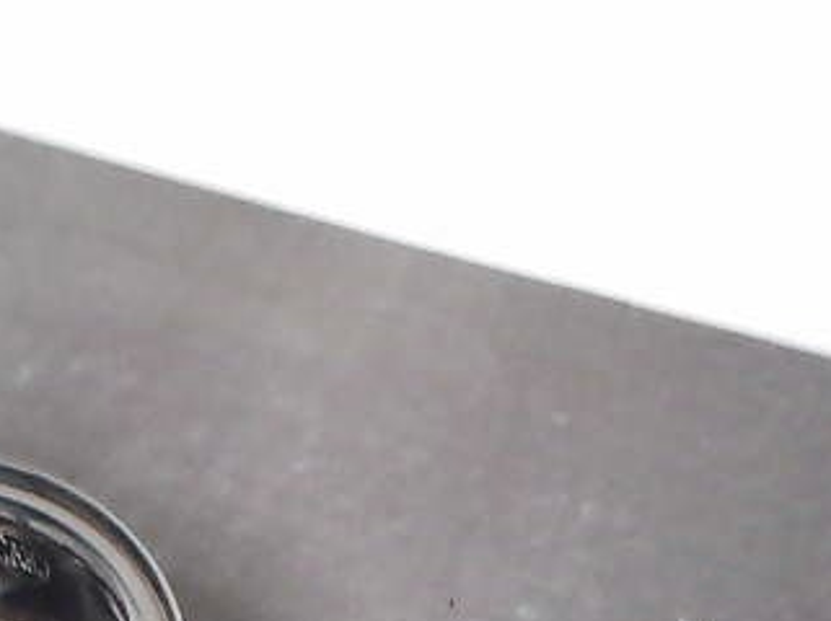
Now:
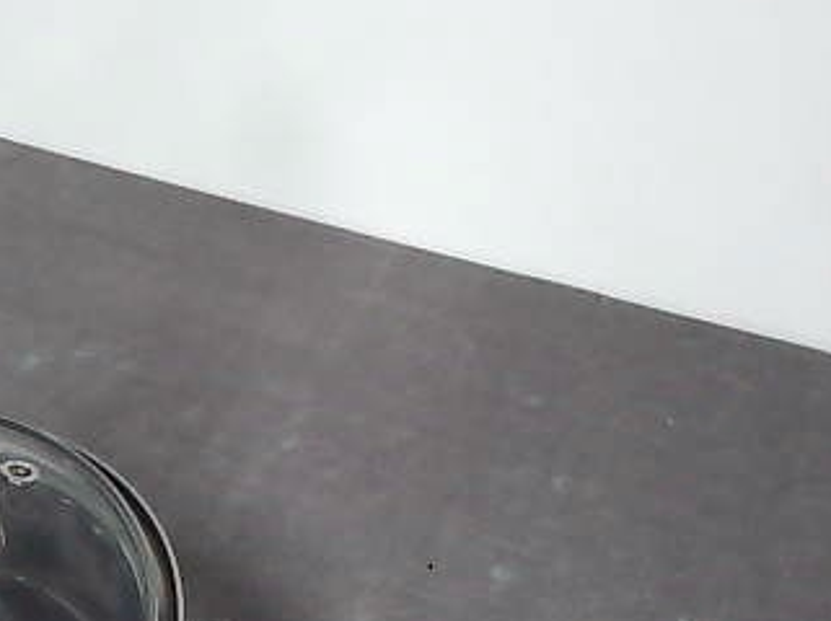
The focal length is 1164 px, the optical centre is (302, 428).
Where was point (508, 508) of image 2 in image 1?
[534, 539]
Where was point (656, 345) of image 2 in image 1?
[687, 358]
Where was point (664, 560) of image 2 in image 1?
[700, 597]
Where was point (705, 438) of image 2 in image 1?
[741, 462]
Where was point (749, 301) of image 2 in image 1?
[786, 312]
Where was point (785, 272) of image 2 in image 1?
[826, 283]
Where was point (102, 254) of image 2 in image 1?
[100, 256]
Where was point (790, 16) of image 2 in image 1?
out of view
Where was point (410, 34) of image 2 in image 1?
[431, 25]
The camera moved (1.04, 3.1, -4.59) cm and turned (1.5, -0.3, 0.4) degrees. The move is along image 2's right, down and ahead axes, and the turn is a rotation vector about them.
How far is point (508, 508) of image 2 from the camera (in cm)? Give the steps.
Match in image 1: (534, 539)
Lens distortion: small
Without the rotation = (534, 539) rotated by (-1.5, 0.3, -0.4) degrees = (542, 568)
Disparity in y = 568 - 508 = 60 px
Pixels from centre = 568 - 428 = 140 px
Depth = (focal length × move down - pixels from centre × move ahead) / disparity = (1164 × 3.1 - 140 × (-4.59)) / 60 = (3608.4 - (-642.6)) / 60 = 4251 / 60 = 70.8 cm
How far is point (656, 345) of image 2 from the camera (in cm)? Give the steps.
Match in image 1: (687, 358)
Lens distortion: small
Without the rotation = (687, 358) rotated by (-1.5, 0.3, -0.4) degrees = (693, 386)
Disparity in y = 386 - 345 = 41 px
Pixels from centre = 386 - 428 = -42 px
Depth = (focal length × move down - pixels from centre × move ahead) / disparity = (1164 × 3.1 - (-42) × (-4.59)) / 41 = (3608.4 - 192.78) / 41 = 3415.62 / 41 = 83.3 cm
